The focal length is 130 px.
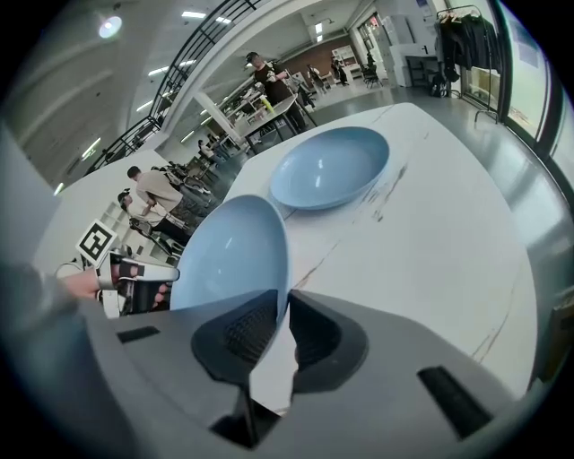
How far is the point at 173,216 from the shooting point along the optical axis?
166.9 centimetres

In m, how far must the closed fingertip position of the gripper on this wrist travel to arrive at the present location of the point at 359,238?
0.129

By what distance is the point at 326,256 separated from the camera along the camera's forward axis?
184 millimetres

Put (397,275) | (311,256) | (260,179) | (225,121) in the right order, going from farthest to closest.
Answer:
(225,121) > (260,179) > (311,256) > (397,275)

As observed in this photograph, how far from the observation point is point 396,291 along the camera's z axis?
116 mm

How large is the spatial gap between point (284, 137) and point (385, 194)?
3.175m

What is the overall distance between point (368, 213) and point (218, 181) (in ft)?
14.379

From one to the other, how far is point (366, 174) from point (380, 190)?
0.149 ft

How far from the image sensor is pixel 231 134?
3650 millimetres

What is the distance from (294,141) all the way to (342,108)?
2.954 meters

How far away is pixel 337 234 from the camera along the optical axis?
7.50 inches

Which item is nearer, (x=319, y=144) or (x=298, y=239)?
(x=298, y=239)

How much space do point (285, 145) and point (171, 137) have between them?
21.492 ft

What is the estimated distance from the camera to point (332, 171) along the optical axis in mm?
266

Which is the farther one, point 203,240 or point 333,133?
point 333,133

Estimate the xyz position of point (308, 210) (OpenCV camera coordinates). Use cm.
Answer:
(4.3, -2.9, 24.4)

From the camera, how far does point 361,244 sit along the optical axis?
164 millimetres

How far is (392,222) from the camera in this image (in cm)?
15.4

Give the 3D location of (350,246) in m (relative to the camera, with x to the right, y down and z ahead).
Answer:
(0.087, 0.027, 0.171)

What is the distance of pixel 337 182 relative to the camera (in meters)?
0.242

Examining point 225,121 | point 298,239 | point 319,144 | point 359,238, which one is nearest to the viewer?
point 359,238

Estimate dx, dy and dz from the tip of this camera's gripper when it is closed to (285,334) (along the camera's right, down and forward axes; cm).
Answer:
(0.7, 8.8, 4.2)

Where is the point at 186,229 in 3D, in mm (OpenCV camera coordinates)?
(-1522, 47, 1835)

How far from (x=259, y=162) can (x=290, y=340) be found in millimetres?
550

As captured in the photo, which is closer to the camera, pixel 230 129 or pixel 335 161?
pixel 335 161

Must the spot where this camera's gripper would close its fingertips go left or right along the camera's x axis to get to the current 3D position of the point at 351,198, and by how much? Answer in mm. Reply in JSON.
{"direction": "right", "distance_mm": 100}

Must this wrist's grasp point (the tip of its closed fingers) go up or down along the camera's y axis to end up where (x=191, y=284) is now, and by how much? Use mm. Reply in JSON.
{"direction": "down", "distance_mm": 55}
